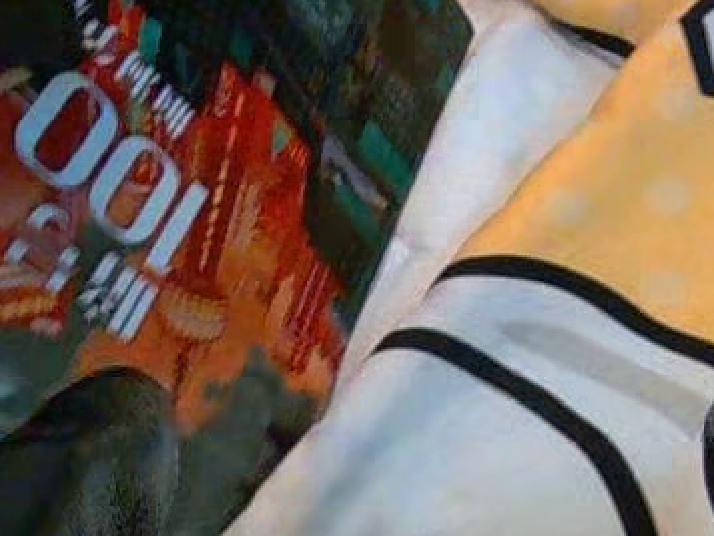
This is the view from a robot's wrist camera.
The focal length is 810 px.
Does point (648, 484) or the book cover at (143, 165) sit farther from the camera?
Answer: The book cover at (143, 165), by depth.
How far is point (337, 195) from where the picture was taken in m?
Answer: Estimated at 0.233 m.
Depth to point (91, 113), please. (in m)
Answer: Roughly 0.175 m from the viewpoint.
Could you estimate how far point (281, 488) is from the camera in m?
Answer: Approximately 0.175 m.
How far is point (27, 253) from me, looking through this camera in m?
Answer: Its depth is about 0.161 m.
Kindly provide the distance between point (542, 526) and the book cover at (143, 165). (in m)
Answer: Roughly 0.116 m in a straight line.
